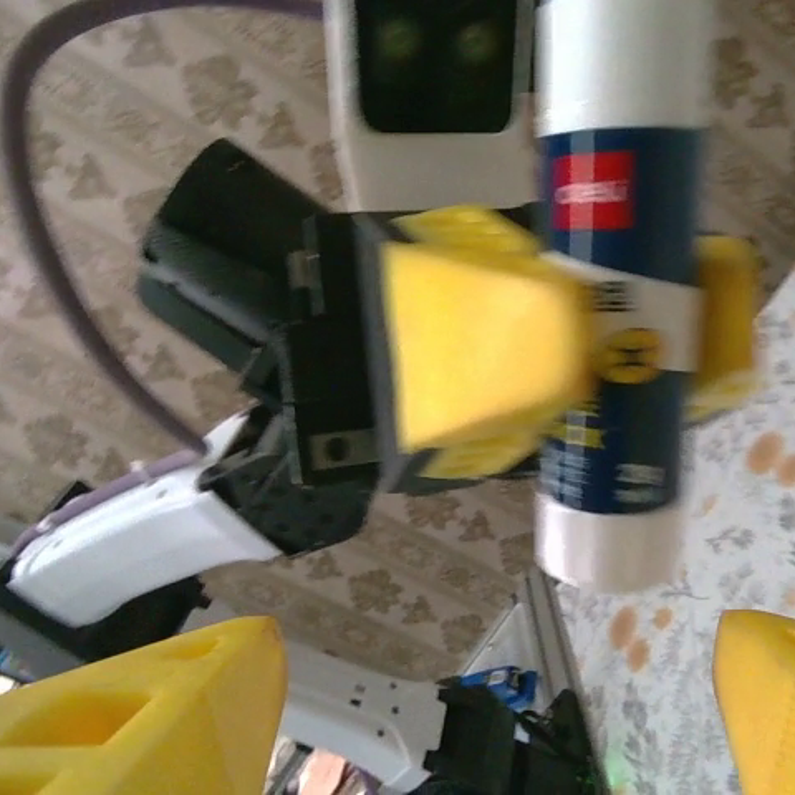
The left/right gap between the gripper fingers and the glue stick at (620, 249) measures 0.7 inches to the right.
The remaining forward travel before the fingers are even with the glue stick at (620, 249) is 0.8 inches.
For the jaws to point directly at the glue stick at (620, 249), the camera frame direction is up.
